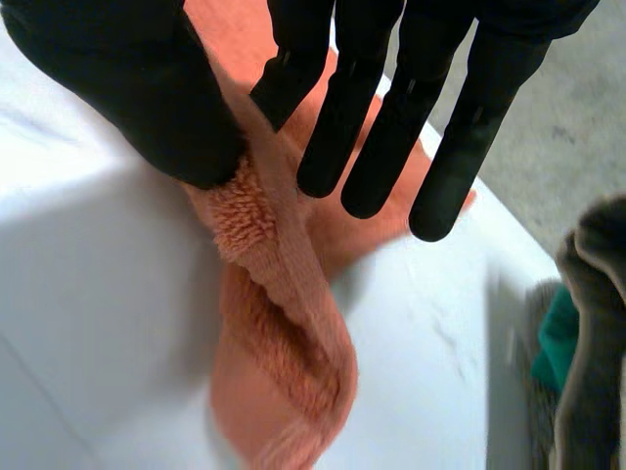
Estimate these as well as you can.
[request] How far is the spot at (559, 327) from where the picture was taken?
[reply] 21.8 centimeters.
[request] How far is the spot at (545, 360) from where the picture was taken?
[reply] 22.4 centimeters.
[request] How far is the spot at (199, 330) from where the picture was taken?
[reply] 12.5 centimeters.
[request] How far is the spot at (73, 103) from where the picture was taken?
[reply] 13.8 centimeters.
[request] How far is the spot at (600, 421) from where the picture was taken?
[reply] 15.0 centimeters.
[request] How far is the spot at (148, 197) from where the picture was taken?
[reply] 13.7 centimeters.
